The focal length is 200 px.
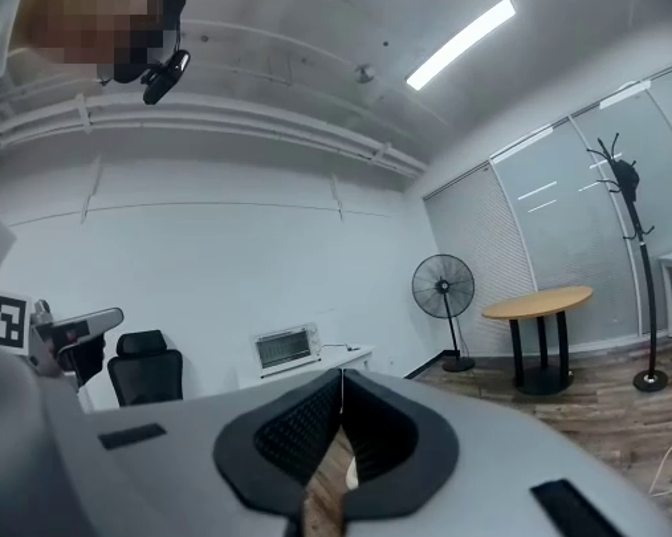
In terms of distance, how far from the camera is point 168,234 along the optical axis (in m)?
1.334

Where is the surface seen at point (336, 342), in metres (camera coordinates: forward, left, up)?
(1.804, 0.003, -0.696)

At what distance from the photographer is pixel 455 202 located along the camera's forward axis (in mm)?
2310

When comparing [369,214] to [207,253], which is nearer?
[207,253]

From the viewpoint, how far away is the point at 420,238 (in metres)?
2.762

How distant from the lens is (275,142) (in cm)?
206.5

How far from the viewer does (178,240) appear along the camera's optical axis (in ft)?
4.467

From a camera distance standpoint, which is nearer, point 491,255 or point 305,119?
point 305,119

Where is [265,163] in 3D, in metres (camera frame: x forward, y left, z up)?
(1.938, 0.746, 1.106)

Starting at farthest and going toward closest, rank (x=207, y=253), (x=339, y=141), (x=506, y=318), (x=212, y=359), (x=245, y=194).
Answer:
1. (x=339, y=141)
2. (x=245, y=194)
3. (x=207, y=253)
4. (x=212, y=359)
5. (x=506, y=318)

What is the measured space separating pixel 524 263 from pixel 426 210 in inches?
58.40

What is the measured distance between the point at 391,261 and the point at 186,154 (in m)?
2.528

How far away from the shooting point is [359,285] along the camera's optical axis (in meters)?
2.104

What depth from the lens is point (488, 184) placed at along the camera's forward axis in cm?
192.1

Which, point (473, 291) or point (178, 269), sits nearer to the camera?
point (178, 269)

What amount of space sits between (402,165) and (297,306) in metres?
2.252

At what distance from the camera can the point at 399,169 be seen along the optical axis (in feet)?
8.113

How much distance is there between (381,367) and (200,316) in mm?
1776

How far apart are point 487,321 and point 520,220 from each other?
1.255 m

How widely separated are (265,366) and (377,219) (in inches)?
82.76

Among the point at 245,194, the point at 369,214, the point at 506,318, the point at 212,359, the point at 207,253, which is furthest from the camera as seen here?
the point at 369,214

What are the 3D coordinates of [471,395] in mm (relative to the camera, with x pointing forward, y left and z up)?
(1384, -1206, -1141)

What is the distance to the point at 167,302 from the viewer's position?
4.025 ft
